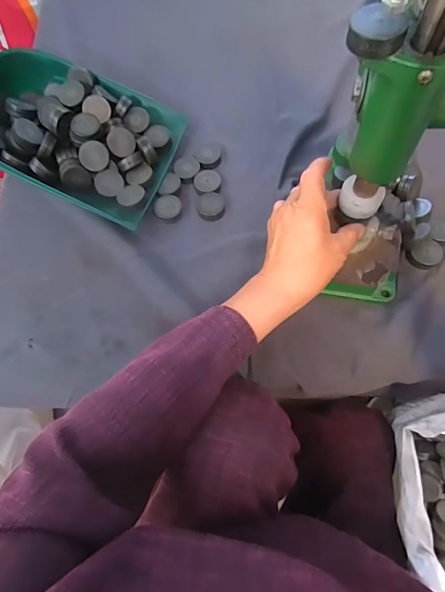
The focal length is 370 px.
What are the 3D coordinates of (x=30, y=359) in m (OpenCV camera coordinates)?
(-0.201, 0.066, 0.392)

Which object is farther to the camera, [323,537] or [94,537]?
[323,537]

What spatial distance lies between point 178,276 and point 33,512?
25.1 centimetres

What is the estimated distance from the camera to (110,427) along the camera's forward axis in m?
0.268

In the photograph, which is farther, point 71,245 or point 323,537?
point 71,245

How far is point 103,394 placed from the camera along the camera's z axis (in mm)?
280

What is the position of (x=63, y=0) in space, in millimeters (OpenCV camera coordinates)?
(-261, -483, 612)

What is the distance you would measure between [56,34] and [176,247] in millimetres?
431

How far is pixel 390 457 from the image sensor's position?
412mm

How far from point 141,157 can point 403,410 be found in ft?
1.472

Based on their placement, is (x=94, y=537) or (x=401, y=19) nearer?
(x=401, y=19)

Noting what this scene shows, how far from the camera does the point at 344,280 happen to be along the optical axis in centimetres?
37.8

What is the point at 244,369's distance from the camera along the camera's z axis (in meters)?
0.374

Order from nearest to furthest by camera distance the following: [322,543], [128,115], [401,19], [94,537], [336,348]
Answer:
[401,19], [94,537], [322,543], [336,348], [128,115]

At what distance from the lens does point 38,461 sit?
0.249 meters

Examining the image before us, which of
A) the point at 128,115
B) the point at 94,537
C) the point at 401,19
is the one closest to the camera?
the point at 401,19

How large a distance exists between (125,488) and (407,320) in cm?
30.1

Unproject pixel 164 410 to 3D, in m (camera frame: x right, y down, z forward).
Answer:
(-0.044, 0.087, 0.285)

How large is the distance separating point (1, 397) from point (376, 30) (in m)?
0.440

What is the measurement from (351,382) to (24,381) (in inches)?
13.16

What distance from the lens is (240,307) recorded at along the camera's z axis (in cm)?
31.6

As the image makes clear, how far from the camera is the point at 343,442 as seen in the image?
1.343 ft

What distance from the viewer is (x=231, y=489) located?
29.8cm
